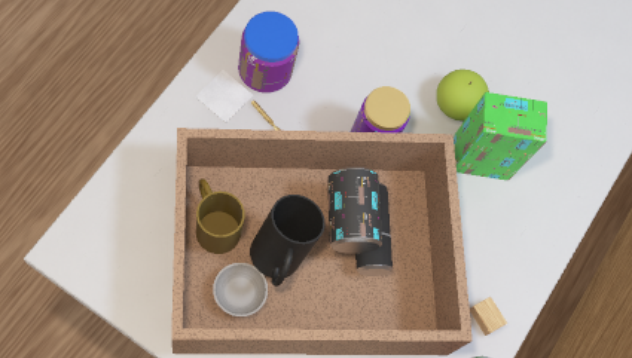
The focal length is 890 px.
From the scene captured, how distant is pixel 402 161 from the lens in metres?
1.365

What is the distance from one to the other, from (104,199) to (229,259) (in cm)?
21.0

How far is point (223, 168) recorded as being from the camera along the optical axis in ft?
4.480

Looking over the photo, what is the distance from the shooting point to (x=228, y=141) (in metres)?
1.271

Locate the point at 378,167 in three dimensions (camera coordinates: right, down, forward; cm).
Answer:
(9.6, -1.9, 138.6)

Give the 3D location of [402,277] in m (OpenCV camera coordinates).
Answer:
(0.128, 0.147, 1.345)

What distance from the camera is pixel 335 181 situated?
1.273m

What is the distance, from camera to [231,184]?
1358mm

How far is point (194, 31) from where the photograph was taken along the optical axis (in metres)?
2.350

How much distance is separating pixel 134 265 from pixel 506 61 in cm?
69.9

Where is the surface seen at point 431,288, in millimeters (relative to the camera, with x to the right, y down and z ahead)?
(172, 164, 1345)

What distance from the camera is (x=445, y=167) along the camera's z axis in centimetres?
129.4

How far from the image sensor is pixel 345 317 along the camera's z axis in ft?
4.303

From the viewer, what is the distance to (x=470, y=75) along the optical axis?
1.401 meters
